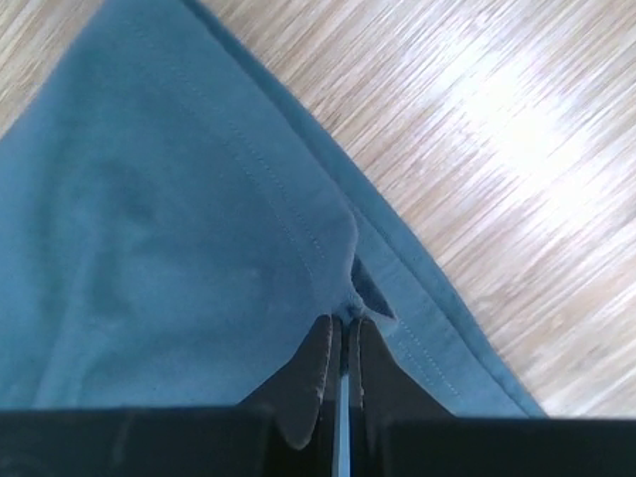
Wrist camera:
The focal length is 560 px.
Q1. For this image, determine the depth of the blue-grey cloth located at (148, 245). I need it in m.
A1. 0.186 m

Q2. L/R offset to the blue-grey cloth located at (148, 245) from the tips in m?
A2. 0.068 m to the left

